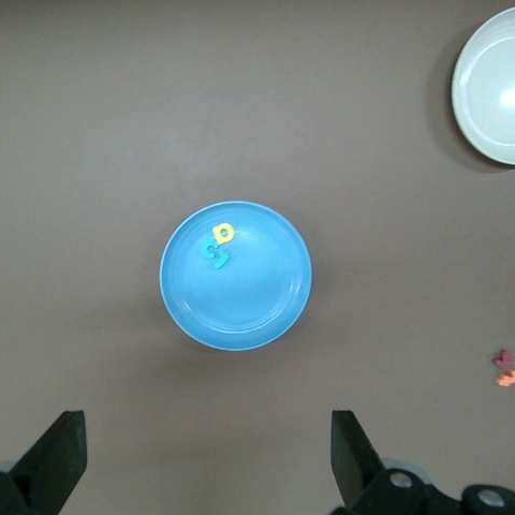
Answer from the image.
### What lateral correction lines the TCP up with the blue plate at (236,263)?
0.4 in right

### how far is the blue plate at (236,263) in front of gripper along the direction its pointing
approximately 15.7 in

